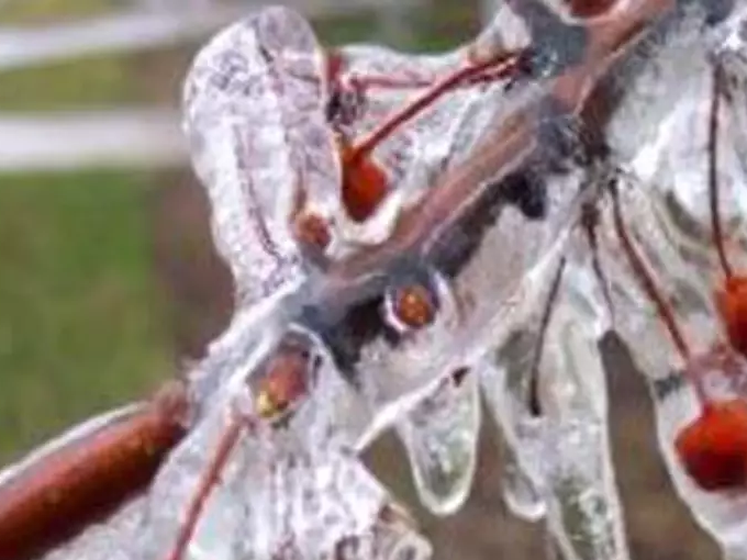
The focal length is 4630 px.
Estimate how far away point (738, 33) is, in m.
0.459
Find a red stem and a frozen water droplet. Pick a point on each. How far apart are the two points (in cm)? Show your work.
Red stem: at (654, 289), depth ≈ 46.6 cm
Frozen water droplet: at (444, 445), depth ≈ 51.9 cm
Gap in the image plane ≈ 2.9 cm
Depth gap = 51.9 − 46.6 = 5.3 cm
Distance = √(gap in the image plane² + depth gap²) = √(2.9² + 5.3²) = 6.0 cm
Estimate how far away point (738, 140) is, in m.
0.467
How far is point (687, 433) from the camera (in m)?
0.445
